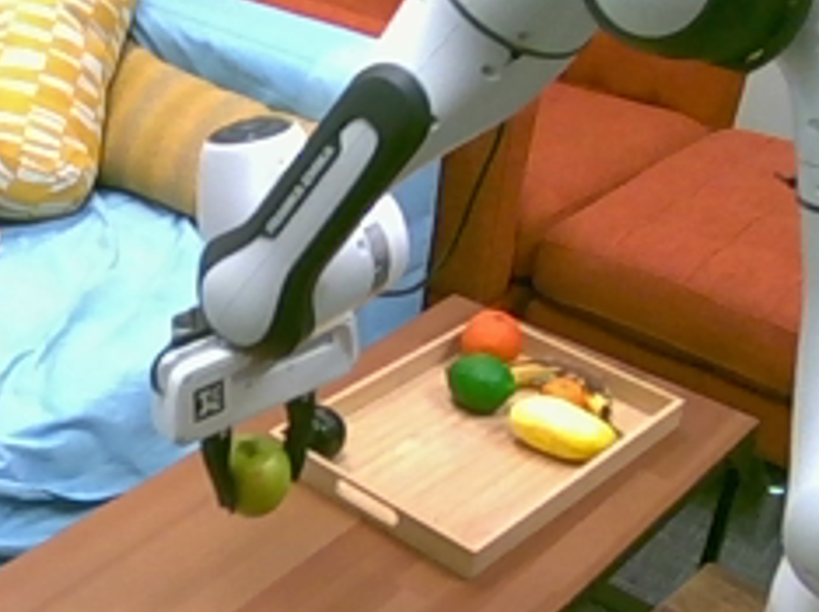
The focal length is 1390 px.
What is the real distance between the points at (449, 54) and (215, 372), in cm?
36.7
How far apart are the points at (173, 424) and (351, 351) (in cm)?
18.8
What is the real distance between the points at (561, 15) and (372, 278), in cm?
25.5
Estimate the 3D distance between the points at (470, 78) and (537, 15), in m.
0.054
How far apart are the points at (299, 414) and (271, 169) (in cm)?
26.0
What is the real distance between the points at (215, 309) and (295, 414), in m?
0.252
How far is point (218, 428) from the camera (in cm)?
117.2
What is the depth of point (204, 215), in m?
1.084
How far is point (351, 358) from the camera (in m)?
1.229
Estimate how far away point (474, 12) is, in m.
0.836
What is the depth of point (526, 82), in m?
0.863
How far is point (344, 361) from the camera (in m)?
1.227
